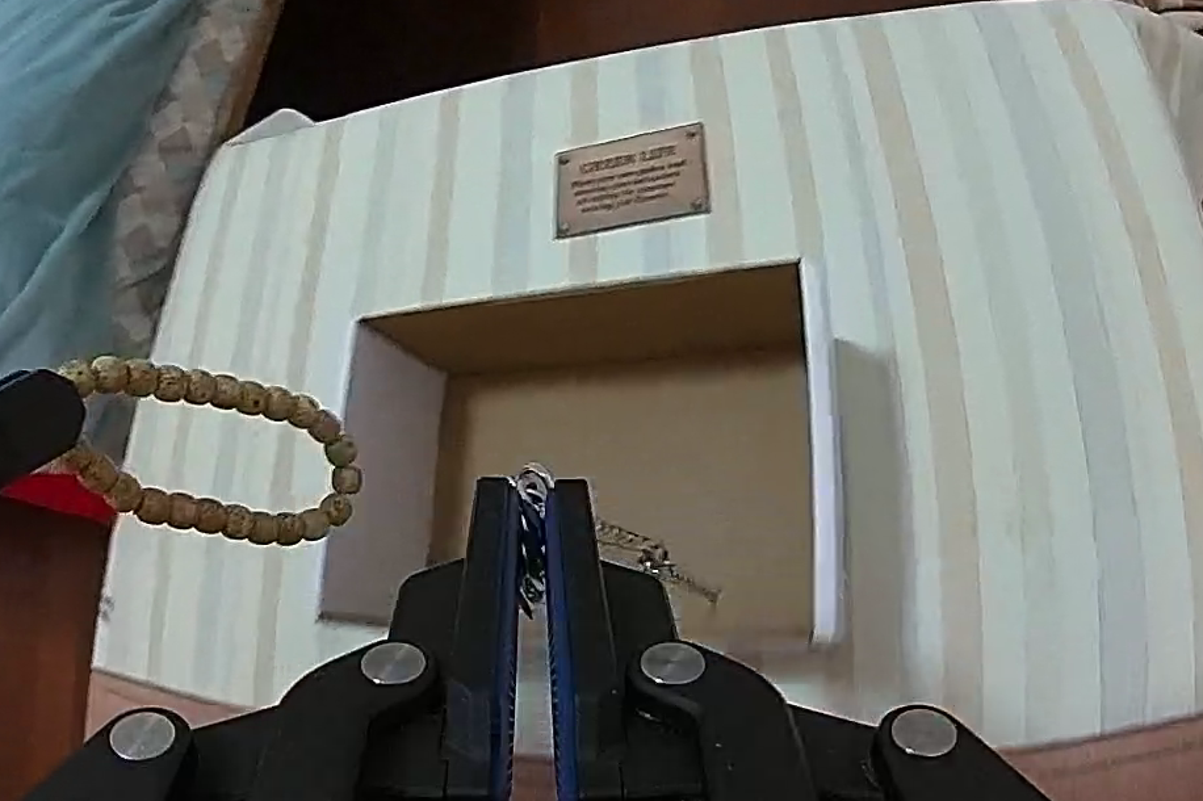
Question: Check the length of the small brown plaque seen at (625, 181). Roughly is fine.
Answer: 7 cm

Question: Between the white box seen at (683, 395) and the small brown plaque seen at (625, 181), how far is it? Roughly is fine.
Answer: 11 cm

Question: i need the depth for the white box seen at (683, 395)
Roughly is fine.
Answer: 32 cm

Question: Quick one: depth of the small brown plaque seen at (625, 181)? Roughly is fine.
Answer: 37 cm

